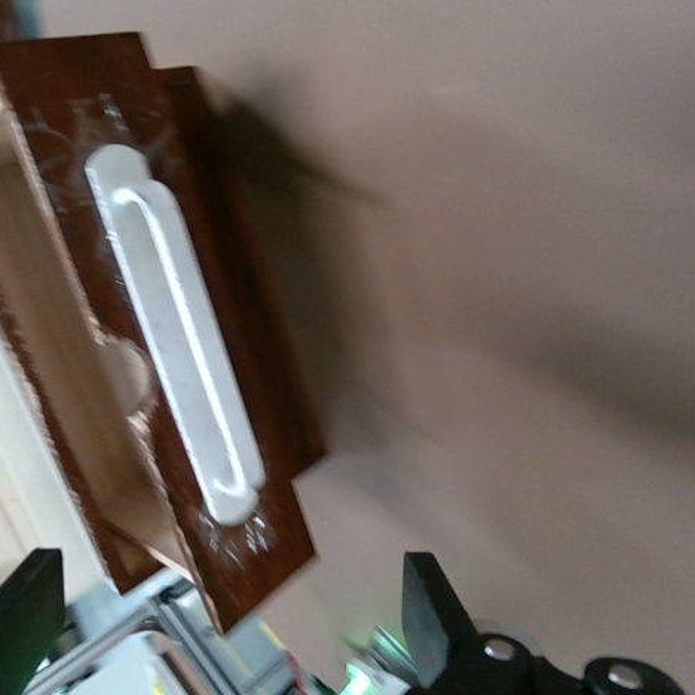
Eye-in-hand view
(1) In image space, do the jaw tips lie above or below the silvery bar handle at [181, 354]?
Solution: Below.
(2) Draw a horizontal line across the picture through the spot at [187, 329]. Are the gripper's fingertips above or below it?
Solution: Below.
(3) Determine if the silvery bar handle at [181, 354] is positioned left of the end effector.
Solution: yes
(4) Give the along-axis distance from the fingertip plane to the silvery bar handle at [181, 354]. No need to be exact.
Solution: Approximately 14 cm.
